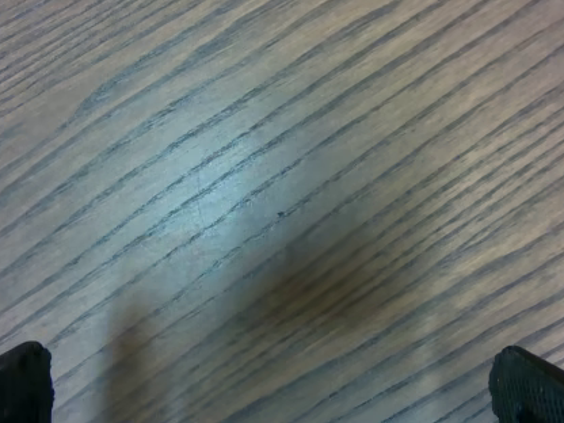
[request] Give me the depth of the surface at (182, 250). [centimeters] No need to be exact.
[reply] Its depth is about 15 cm.
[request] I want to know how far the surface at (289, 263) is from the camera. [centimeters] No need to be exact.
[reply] 15 cm from the camera.
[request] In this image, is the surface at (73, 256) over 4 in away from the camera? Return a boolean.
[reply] true
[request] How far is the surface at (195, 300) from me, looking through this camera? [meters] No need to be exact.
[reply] The depth is 0.15 m.
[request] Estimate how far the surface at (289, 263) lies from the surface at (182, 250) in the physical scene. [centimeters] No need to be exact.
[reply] Around 4 cm, point to point.
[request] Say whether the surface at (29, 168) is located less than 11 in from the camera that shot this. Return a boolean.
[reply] true
